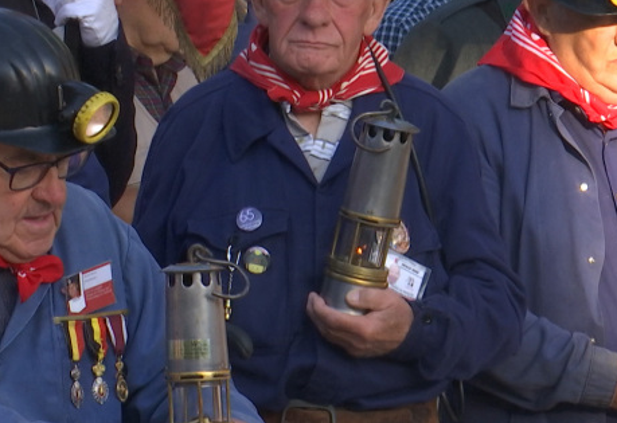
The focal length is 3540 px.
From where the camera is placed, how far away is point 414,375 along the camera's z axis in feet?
29.9

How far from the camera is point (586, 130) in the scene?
10.2 m

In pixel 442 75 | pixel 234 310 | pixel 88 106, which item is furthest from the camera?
pixel 442 75

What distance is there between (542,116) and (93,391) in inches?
110

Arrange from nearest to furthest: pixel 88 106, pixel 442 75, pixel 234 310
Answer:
1. pixel 88 106
2. pixel 234 310
3. pixel 442 75

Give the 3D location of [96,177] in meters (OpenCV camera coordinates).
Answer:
(-0.57, -0.09, 9.57)

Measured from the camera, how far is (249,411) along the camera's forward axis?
8.04m

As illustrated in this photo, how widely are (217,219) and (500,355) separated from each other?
2.84 ft

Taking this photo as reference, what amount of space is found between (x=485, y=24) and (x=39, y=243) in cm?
501

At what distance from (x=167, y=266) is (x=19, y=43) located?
3.74 ft

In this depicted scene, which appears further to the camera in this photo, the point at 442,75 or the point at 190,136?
the point at 442,75

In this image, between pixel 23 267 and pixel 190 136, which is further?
pixel 190 136

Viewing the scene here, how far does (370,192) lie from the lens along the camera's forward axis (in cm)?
874

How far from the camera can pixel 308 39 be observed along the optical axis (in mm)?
9369

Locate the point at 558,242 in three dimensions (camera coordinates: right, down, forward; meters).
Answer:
(0.70, 0.09, 9.93)

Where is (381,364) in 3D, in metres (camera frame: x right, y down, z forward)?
(0.19, 0.39, 9.03)

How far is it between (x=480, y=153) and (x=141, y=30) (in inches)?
102

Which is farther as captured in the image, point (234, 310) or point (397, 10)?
point (397, 10)

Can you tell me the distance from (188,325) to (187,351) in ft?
0.18

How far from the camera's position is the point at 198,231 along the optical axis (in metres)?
9.10

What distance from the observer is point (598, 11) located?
32.9 feet

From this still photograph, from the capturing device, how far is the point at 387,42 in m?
13.5

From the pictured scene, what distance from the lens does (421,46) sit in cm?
1239
